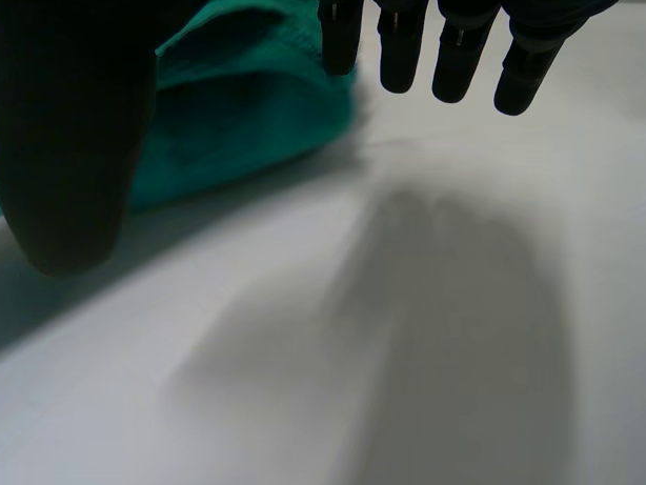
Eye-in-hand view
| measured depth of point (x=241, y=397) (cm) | 14.1 |
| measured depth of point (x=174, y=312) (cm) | 16.9 |
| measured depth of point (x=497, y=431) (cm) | 12.8 |
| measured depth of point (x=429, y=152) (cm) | 26.1 |
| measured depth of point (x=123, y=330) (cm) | 16.3 |
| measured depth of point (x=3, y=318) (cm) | 17.1 |
